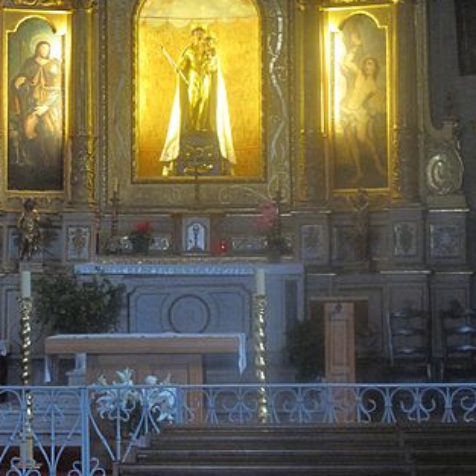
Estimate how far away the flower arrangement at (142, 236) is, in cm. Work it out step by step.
Edge pixels: (140, 221), (140, 254)
Physical size ≈ 36.0 cm
Size in pixels = 254 - 221 = 33 px
Focal length ≈ 1630 px
Depth = focal length * physical size / size in pixels = 1630 * 36.0 / 33 = 1778.2 cm
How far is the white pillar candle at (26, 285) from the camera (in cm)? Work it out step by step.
Edge pixels: (25, 269), (25, 298)
Physical size ≈ 23.1 cm
Size in pixels = 298 - 269 = 29 px
Depth = focal length * physical size / size in pixels = 1630 * 23.1 / 29 = 1298.4 cm
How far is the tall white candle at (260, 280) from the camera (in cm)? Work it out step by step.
Edge pixels: (260, 267), (260, 296)
Physical size ≈ 23.0 cm
Size in pixels = 296 - 267 = 29 px
Depth = focal length * physical size / size in pixels = 1630 * 23.0 / 29 = 1292.8 cm
